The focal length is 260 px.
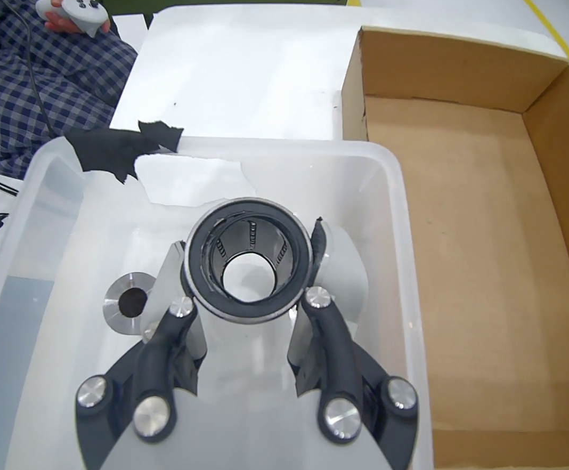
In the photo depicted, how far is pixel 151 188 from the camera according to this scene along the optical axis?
0.164 meters

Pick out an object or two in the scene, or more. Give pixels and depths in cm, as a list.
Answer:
- bin (273, 146): 13.4 cm
- linear bearing (198, 272): 9.7 cm

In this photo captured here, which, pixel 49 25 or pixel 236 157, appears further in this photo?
pixel 49 25

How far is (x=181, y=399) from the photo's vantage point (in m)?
0.057

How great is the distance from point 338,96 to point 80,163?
0.849ft

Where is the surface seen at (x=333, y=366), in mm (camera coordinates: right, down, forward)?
(13, 36, 69)

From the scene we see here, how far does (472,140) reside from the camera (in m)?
0.270

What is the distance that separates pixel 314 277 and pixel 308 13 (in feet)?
1.332

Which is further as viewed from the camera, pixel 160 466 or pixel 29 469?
pixel 29 469

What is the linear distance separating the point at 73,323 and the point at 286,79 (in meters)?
0.325

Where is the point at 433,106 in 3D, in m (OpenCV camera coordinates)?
(0.160, -0.138, 0.284)

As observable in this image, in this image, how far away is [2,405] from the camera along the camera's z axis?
97 mm

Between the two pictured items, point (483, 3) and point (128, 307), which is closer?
point (128, 307)

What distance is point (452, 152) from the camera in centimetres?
26.2

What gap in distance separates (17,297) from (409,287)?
18.5 cm

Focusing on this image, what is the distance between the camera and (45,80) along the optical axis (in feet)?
1.154

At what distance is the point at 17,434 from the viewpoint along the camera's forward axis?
14.7 centimetres

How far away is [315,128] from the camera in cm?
27.0
